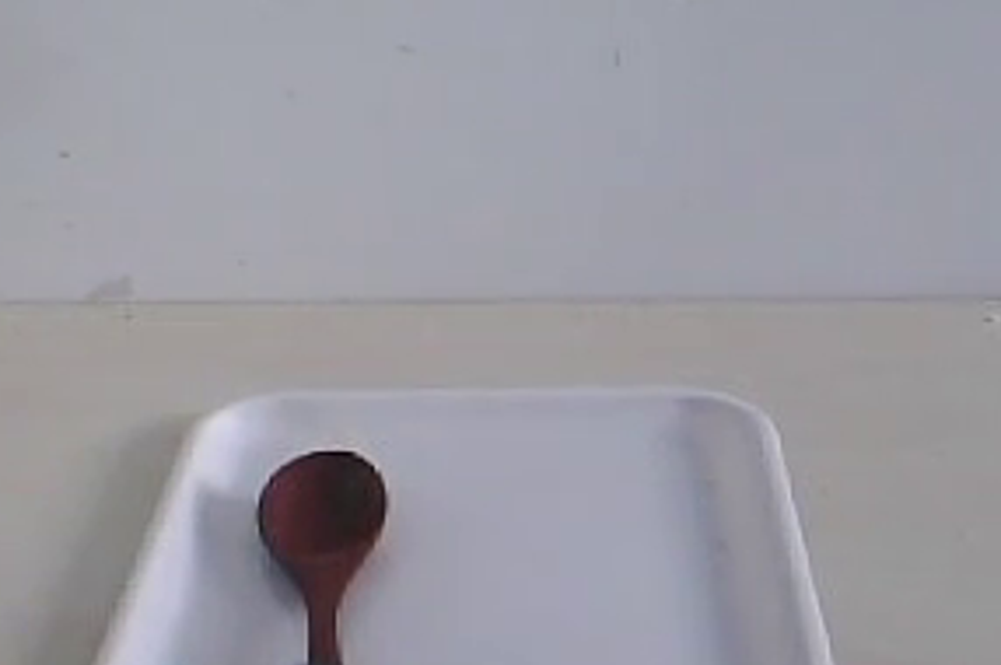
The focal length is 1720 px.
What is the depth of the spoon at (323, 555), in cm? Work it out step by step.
Physical span ≈ 3.2 cm
Endpoints: (259, 536), (359, 566)
Span in pixels = √((359 − 259)² + (566 − 536)²) = 104 px
Depth = focal length × physical span / span in pixels = 1720 × 3.2 / 104 = 52.9 cm
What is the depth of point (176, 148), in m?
0.69
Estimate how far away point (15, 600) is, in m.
0.53
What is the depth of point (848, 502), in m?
0.54
